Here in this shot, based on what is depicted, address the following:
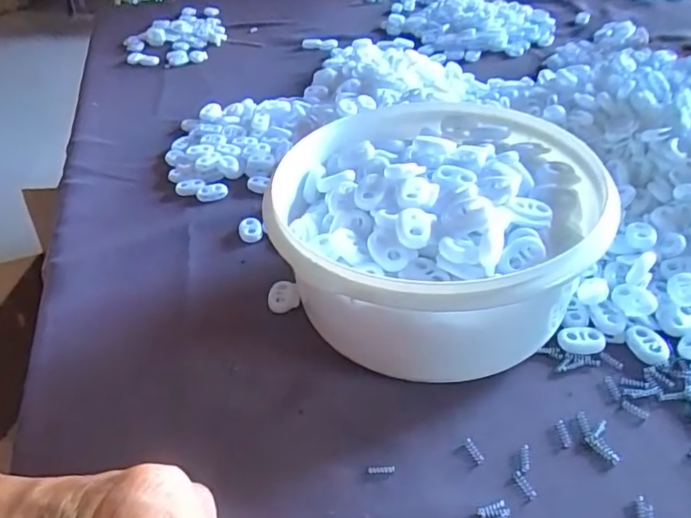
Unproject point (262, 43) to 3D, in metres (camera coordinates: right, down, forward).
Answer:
(-0.099, -0.258, 0.633)

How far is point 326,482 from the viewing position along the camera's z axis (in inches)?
8.85

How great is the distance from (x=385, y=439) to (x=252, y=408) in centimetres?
6.5

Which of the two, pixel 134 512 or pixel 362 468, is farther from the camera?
pixel 362 468

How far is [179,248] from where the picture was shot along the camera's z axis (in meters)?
0.352

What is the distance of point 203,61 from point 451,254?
496 mm

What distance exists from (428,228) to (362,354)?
70 mm

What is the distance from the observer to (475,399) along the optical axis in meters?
0.250

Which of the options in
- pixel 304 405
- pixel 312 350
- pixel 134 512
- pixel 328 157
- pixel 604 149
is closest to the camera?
pixel 134 512

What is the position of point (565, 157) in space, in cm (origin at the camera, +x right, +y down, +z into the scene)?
(11.4, -5.2, 27.4)

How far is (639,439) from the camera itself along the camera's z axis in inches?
9.02

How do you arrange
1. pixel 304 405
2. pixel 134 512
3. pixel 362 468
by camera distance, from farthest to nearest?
pixel 304 405 → pixel 362 468 → pixel 134 512

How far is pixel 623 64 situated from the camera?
1.235 feet

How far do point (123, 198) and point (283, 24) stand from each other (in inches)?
14.86

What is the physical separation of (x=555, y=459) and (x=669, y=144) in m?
0.212

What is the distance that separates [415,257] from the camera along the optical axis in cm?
23.3

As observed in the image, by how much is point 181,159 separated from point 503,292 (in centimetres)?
31.2

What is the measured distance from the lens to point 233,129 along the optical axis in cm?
44.1

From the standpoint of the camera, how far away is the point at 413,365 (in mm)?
241

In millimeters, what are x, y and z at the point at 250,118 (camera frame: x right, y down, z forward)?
(-81, -120, 451)

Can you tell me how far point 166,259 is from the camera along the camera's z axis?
34.6cm

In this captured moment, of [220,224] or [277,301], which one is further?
[220,224]

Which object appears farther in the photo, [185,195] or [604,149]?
[185,195]
